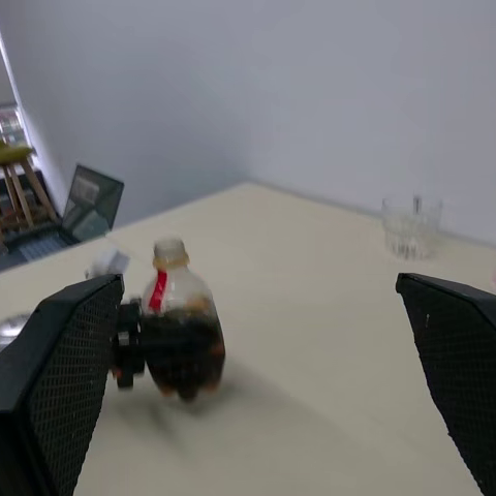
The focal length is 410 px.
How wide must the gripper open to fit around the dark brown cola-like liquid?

~6.6 centimetres

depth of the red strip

~32.7 centimetres

